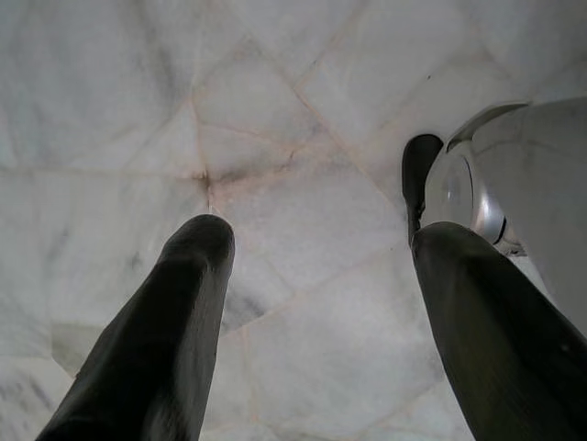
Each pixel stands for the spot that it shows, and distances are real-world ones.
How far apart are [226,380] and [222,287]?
696mm

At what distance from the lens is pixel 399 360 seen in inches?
25.49

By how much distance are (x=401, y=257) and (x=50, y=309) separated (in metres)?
0.71

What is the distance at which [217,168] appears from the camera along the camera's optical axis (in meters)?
0.64

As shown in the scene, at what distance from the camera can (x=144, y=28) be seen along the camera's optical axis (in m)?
0.61

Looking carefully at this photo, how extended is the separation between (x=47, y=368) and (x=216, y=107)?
0.67 metres

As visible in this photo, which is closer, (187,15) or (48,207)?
(187,15)

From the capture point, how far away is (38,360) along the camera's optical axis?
0.79 meters

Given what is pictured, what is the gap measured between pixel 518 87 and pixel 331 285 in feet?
1.38

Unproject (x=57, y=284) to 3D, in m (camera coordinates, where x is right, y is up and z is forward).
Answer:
(-0.490, -0.132, 0.745)

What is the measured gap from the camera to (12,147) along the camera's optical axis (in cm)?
71.4

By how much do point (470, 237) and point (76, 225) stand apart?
2.568 ft

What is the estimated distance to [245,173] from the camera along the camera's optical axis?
24.84 inches

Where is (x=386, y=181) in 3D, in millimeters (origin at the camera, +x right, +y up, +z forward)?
(142, 61, 597)

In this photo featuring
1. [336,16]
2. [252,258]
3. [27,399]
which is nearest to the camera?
[336,16]

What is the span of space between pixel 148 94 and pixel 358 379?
0.62 metres

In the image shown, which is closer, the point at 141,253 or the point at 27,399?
the point at 141,253

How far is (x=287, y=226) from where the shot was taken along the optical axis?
634 mm

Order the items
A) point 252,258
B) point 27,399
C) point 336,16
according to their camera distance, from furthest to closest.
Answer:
point 27,399 > point 252,258 > point 336,16

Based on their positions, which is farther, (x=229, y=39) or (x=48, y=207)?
(x=48, y=207)

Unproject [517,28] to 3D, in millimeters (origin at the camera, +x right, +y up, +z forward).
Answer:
(316, 274, 532)

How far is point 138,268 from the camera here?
701 millimetres

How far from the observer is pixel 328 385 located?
0.68 meters
